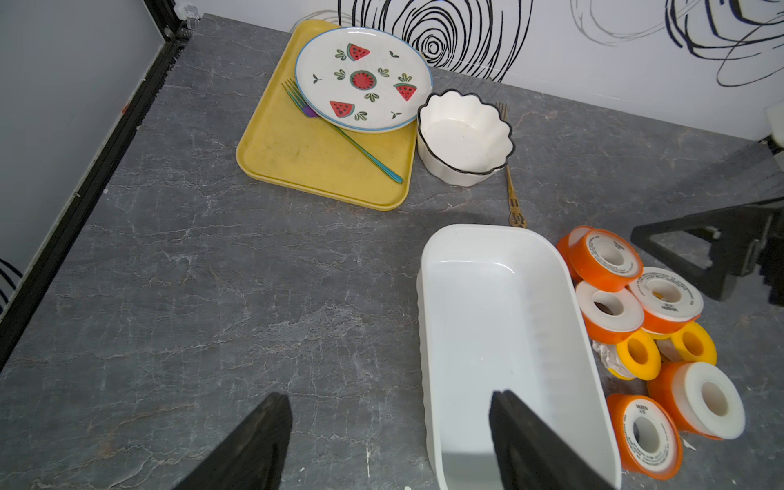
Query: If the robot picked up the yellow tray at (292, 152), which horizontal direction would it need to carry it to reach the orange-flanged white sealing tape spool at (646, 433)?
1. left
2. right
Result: 2
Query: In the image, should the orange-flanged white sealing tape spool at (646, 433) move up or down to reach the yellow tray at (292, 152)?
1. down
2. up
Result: 2
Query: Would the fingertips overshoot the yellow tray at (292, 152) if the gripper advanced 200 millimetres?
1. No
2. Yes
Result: 1
